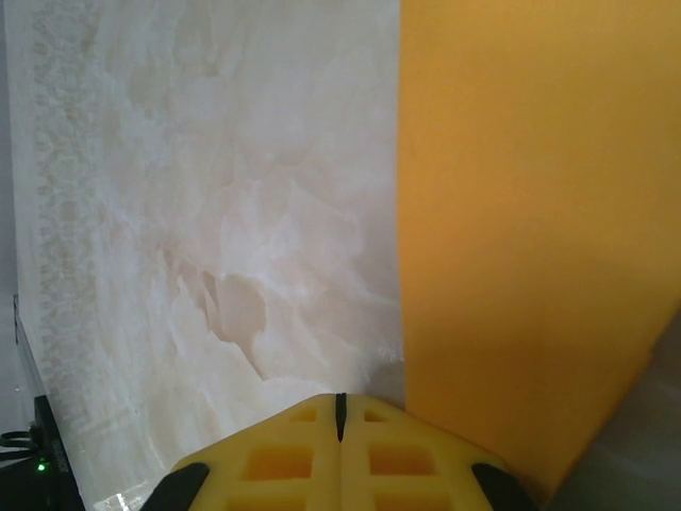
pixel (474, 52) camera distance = 2.6 inches
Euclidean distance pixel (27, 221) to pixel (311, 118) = 19.0 inches
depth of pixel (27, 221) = 17.7 inches
